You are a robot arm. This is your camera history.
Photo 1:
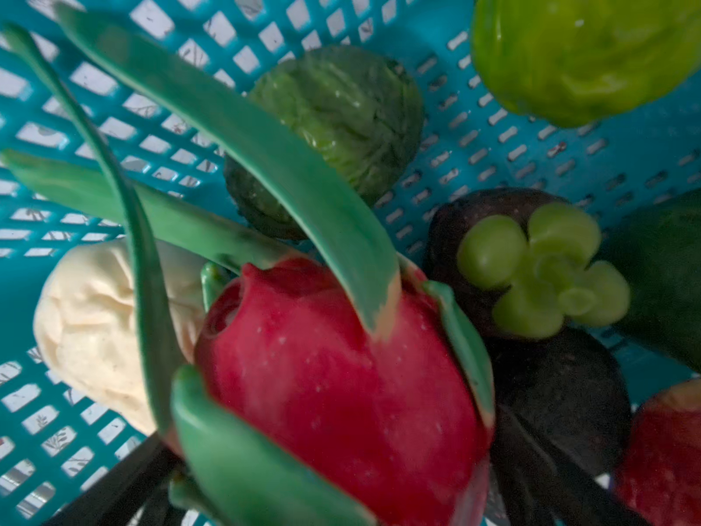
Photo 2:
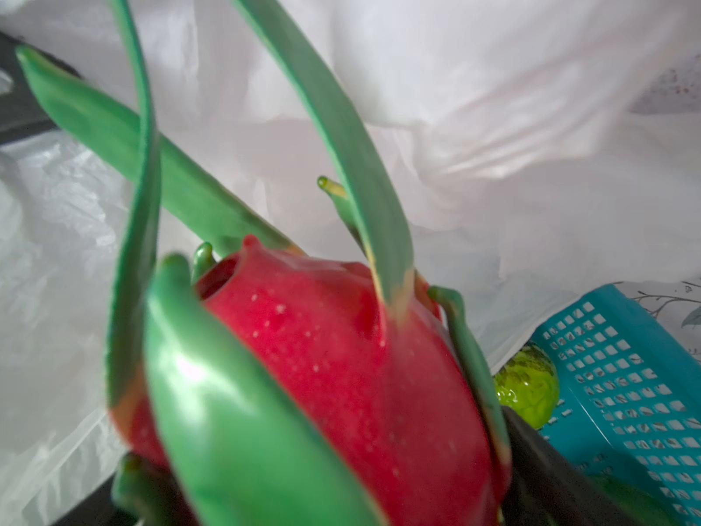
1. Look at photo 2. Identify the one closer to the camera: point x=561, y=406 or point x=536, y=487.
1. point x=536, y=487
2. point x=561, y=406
1
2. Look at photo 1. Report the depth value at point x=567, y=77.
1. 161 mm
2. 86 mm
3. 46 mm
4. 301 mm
2
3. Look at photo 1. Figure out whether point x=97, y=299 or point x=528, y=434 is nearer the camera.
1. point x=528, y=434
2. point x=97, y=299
1
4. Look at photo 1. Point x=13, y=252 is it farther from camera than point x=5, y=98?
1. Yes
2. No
1
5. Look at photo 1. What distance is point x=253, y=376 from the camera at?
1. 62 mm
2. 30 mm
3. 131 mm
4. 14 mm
1
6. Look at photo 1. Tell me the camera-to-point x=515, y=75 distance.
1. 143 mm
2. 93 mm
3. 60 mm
2
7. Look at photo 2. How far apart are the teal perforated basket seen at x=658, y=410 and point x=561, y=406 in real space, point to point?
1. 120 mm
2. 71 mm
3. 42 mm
2
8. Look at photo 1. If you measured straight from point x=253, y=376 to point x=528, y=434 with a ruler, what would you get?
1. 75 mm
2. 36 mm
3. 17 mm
1
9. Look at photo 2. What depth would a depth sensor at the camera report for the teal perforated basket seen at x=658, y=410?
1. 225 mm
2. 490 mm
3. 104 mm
1
